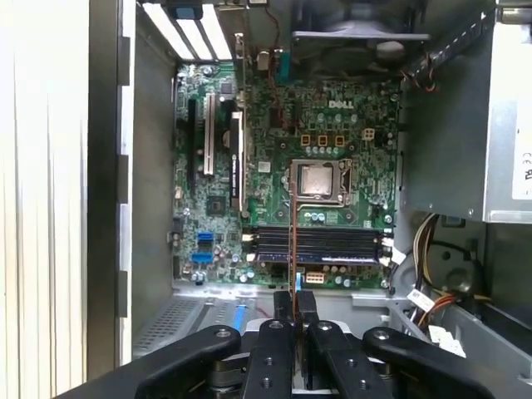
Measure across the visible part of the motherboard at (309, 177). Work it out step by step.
Actual size ≈ 24.3 cm
Edges: (175, 171), (395, 182)
Size in the image = √((395 - 175)² + (182 - 171)²) = 220 px
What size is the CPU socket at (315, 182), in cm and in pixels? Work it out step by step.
Actual size ≈ 5.9 cm
Edges: (296, 182), (350, 182)
Size in the image = 350 - 296 = 54 px
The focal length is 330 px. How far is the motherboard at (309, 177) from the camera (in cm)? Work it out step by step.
Distance = focal length · actual size / size in the image = 330 · 24.3 / 220 = 36.5 cm
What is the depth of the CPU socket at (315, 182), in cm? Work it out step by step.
Distance = focal length · actual size / size in the image = 330 · 5.9 / 54 = 36.1 cm
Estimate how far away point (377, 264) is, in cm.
33.9
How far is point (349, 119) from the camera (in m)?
0.36
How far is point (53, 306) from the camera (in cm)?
39.2
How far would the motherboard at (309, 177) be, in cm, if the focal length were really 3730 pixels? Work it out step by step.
Distance = focal length · actual size / size in the image = 3730 · 24.3 / 220 = 412.0 cm
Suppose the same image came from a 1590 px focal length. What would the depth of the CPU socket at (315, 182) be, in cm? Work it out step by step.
Distance = focal length · actual size / size in the image = 1590 · 5.9 / 54 = 173.7 cm
